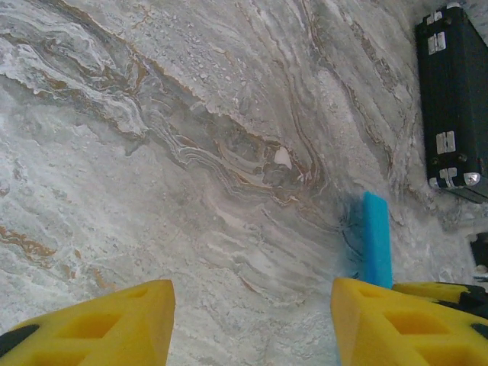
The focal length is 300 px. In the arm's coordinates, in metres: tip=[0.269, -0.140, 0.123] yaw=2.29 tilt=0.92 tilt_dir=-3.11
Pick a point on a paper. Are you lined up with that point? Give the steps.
Paper: pixel (374, 237)
Going straight down, the gripper lands at: (134, 274)
Offset right in the picture: about 0.236 m
Offset up in the picture: about 0.026 m
Picture right, in the arm's axes = (cos(yaw), sin(yaw)) = (cos(2.29), sin(2.29)) = (-0.659, 0.752)
Picture up, in the arm's axes = (-sin(yaw), cos(yaw)) = (-0.752, -0.659)
Move = offset right * picture right + offset up * picture up = 0.236 * (-0.659, 0.752) + 0.026 * (-0.752, -0.659) = (-0.175, 0.160) m
New position = tip + move = (0.269, -0.140) + (-0.175, 0.160) = (0.094, 0.020) m
Distance to move = sqrt((-0.175)^2 + 0.160^2) = 0.237 m
Lined up (within 0.02 m)? 0.237 >= 0.02, so no
